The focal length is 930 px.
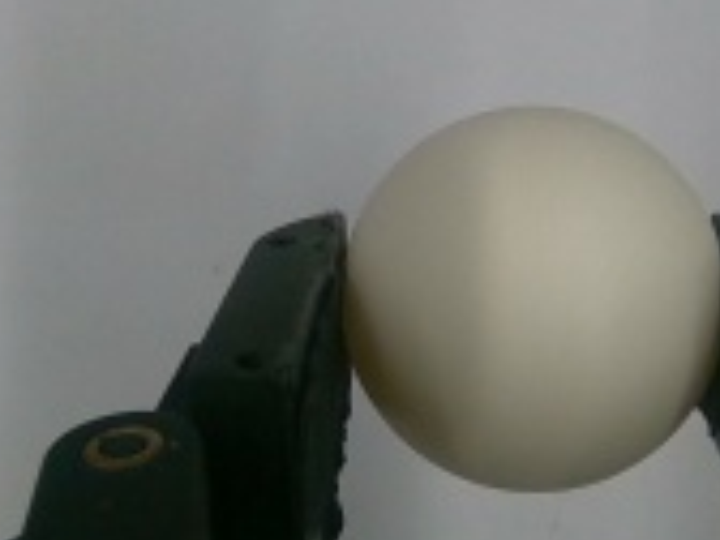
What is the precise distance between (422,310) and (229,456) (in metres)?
0.02

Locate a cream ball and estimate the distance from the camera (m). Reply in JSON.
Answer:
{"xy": [537, 297], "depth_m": 0.076}

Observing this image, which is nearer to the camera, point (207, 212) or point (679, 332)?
point (679, 332)

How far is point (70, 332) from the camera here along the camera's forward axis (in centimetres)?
25.5

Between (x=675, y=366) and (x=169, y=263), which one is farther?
(x=169, y=263)

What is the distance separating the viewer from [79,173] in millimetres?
257

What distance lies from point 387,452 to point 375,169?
7.2cm

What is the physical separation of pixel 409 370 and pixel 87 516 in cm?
3.2

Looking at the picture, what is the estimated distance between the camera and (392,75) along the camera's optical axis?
0.788ft

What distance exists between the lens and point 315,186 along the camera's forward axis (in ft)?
0.80

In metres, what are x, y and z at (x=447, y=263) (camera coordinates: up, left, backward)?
(0.001, -0.008, -0.079)

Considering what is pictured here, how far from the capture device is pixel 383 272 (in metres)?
0.08

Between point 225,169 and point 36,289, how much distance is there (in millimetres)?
61

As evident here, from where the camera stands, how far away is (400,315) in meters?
0.08

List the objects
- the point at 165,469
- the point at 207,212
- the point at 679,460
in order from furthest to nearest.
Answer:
the point at 207,212 > the point at 679,460 > the point at 165,469

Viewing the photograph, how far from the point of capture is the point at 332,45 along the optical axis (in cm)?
24.4

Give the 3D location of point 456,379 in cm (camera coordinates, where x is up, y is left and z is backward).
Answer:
(-0.9, -0.8, -7.9)

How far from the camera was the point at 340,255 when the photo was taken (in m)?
0.09
